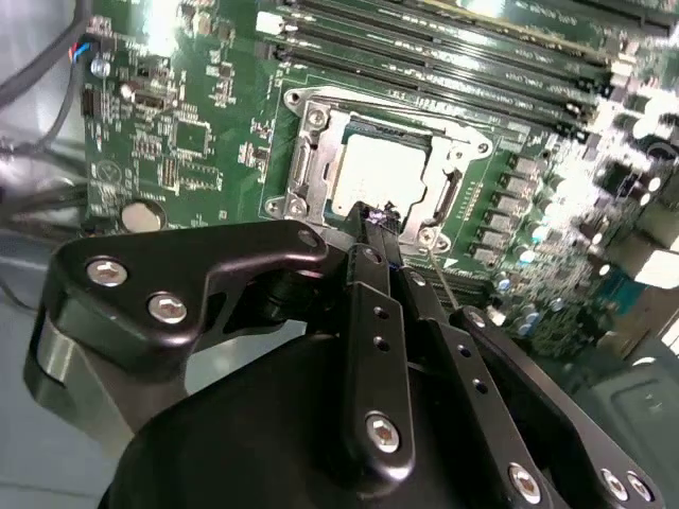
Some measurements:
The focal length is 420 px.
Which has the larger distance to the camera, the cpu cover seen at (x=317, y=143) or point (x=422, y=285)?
I think the cpu cover seen at (x=317, y=143).
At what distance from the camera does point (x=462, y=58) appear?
Close to 18.3 centimetres.
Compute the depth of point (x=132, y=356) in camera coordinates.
Maybe 6.6 centimetres.
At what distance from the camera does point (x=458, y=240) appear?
Its depth is about 23.0 centimetres.
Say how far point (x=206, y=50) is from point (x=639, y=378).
About 26.2 centimetres, straight-line.
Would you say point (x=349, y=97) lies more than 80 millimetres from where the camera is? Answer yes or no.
yes
